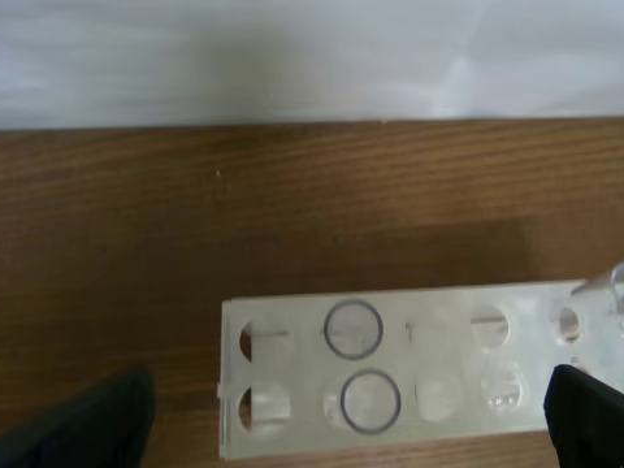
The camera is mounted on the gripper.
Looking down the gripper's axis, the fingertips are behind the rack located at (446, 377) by 4.7 cm.
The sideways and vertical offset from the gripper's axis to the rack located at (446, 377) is 3.3 cm to the right and 4.1 cm down.
